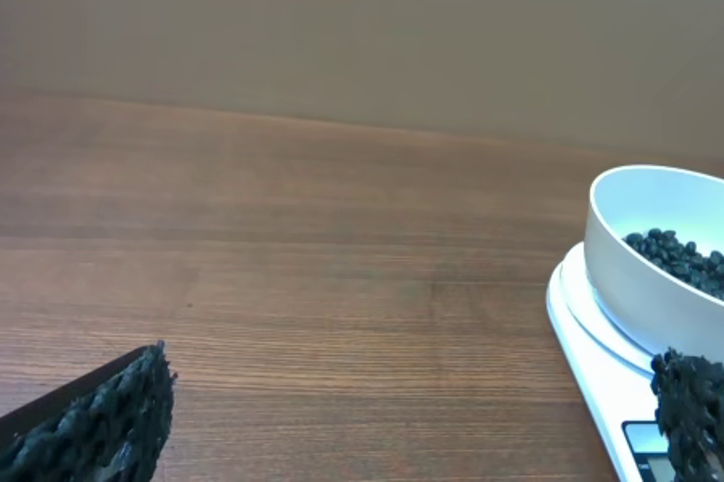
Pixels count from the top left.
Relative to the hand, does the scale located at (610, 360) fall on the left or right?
Right

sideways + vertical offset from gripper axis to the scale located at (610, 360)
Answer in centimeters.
10.8 centimeters right, 15.2 centimeters down

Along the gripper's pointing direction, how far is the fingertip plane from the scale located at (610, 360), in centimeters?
16.3 centimeters

